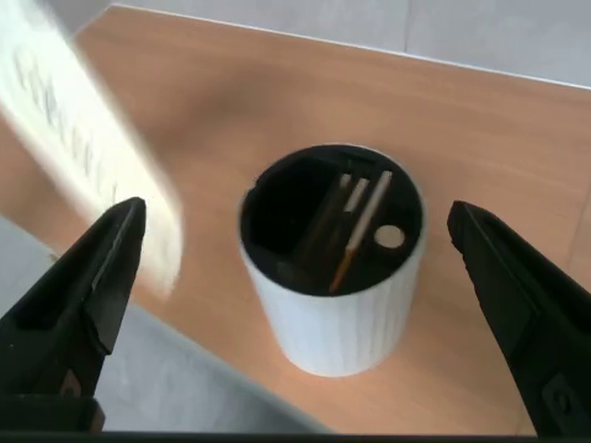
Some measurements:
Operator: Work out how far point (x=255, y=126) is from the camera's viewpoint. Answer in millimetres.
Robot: 724 mm
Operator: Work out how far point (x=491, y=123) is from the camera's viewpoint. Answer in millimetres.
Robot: 642 mm
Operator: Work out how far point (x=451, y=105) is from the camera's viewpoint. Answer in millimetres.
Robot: 681 mm
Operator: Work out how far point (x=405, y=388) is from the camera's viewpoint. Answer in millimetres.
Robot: 436 mm
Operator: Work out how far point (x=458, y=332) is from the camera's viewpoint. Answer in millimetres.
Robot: 462 mm
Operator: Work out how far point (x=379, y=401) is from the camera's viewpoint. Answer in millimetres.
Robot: 431 mm
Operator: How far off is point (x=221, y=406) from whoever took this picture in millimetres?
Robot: 1258 mm
